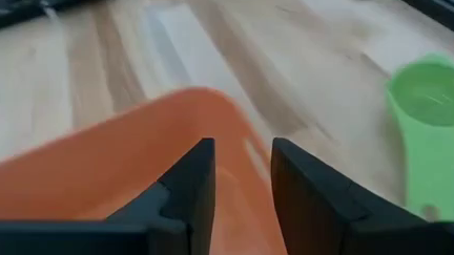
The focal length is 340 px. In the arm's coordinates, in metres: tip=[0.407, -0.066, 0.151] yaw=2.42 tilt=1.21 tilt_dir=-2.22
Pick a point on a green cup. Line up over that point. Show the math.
Green cup: at (432, 114)
Where the gripper would land: below the picture
Error right in the picture ≈ 0.143 m
Error up in the picture ≈ 0.126 m
Picture right, in the arm's axes = (cos(yaw), sin(yaw)) = (cos(2.42), sin(2.42)) = (-0.751, 0.661)
Picture up, in the arm's axes = (-sin(yaw), cos(yaw)) = (-0.661, -0.751)
Move = error right × picture right + error up × picture up = 0.143 × (-0.751, 0.661) + 0.126 × (-0.661, -0.751) = (-0.191, 0.000) m
Target = tip + move = (0.407, -0.066) + (-0.191, 0.000) = (0.216, -0.066) m
Distance to move = √((-0.191)² + 0.000²) = 0.191 m
Lined up before the move (within 0.02 m)? 0.191 ≥ 0.02, so no
